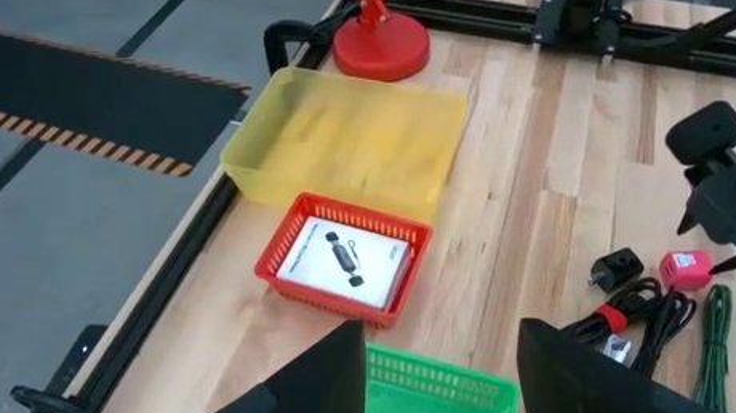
Vertical TCP aim correction toward the green bin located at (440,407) (wrist cam) = down
the white card separation from fingertips (inches) = 17.0
the green bin approach-axis distance ahead of gripper (inches) = 12.2
